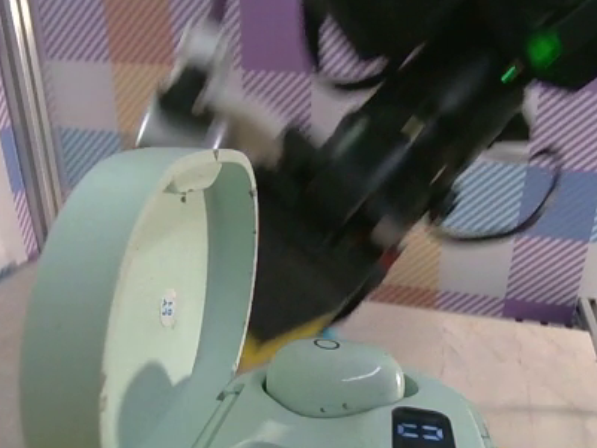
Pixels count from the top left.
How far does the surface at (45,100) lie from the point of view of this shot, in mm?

About 814 mm.

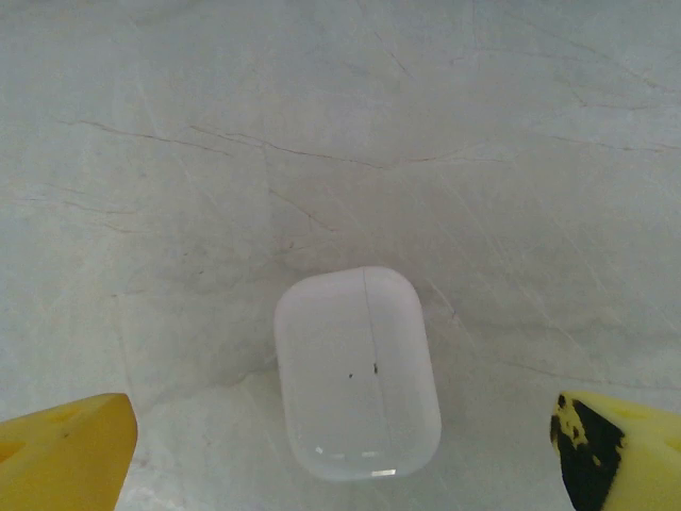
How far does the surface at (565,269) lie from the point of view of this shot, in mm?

About 132 mm.

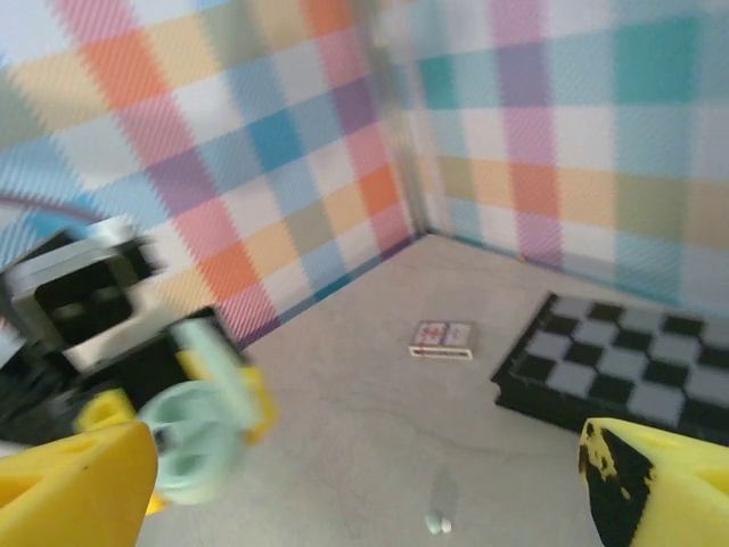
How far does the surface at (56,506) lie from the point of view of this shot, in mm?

About 65 mm.

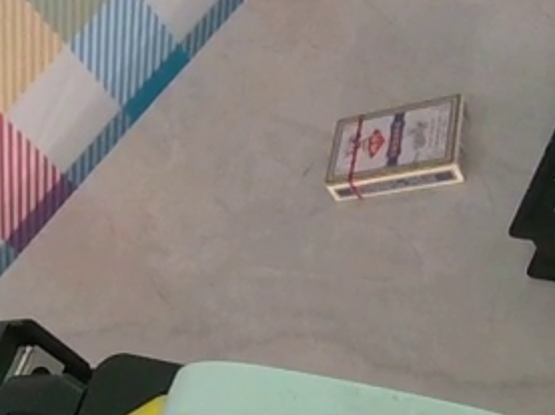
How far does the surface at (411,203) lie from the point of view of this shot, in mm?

About 517 mm.

